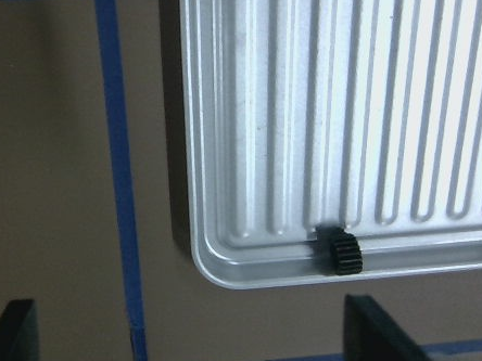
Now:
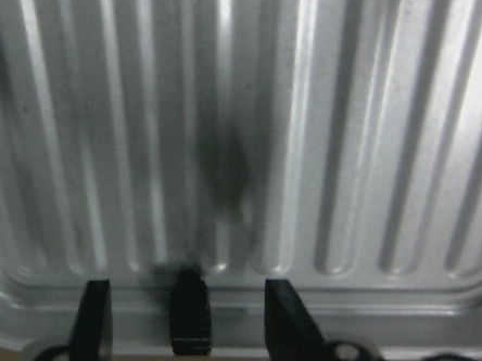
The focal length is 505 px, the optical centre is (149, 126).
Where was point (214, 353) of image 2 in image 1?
[361, 274]
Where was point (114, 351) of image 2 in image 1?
[298, 281]
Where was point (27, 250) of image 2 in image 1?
[239, 222]
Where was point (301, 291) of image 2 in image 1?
[402, 234]
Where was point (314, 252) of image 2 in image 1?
[410, 207]
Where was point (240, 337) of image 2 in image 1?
[372, 265]
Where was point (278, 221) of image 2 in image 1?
[390, 188]
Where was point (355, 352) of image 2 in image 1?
on the gripper
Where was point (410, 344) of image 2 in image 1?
[471, 260]
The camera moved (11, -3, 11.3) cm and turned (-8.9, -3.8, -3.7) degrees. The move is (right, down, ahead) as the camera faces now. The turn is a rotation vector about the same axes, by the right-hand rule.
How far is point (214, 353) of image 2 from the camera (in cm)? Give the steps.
Match in image 1: (361, 274)
Lens distortion: small
Corrected for the turn = (361, 274) rotated by (8.9, 3.8, 3.7) degrees = (386, 209)
Parallax in x = 386 - 214 = 172 px
Pixels from centre = 386 - 149 = 237 px
Depth = (focal length · move right - pixels from centre · move ahead) / parallax = (505 · 11 - 237 · 11.3) / 172 = (5555 - 2678.1) / 172 = 2876.9 / 172 = 16.7 cm
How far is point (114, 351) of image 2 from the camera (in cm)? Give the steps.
Match in image 1: (298, 281)
Lens distortion: small
Corrected for the turn = (298, 281) rotated by (8.9, 3.8, 3.7) degrees = (321, 211)
Parallax in x = 321 - 114 = 207 px
Pixels from centre = 321 - 149 = 172 px
Depth = (focal length · move right - pixels from centre · move ahead) / parallax = (505 · 11 - 172 · 11.3) / 207 = (5555 - 1943.6) / 207 = 3611.4 / 207 = 17.4 cm
